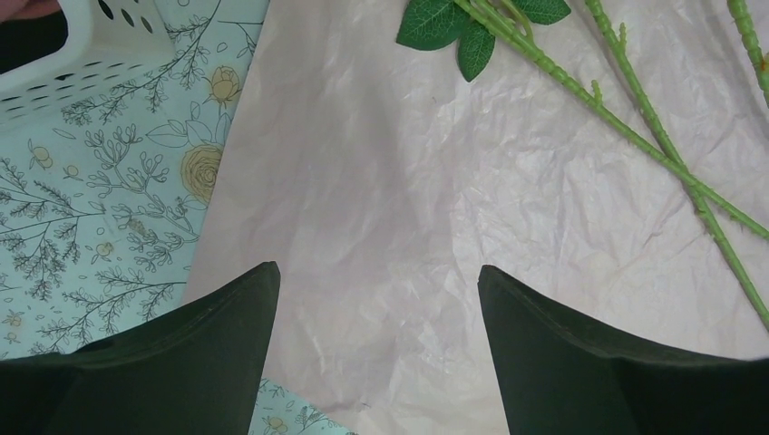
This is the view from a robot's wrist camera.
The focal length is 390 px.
Query: Could you estimate how far the paper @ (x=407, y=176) is from the fingertips of the gripper?
Result: 10.3 centimeters
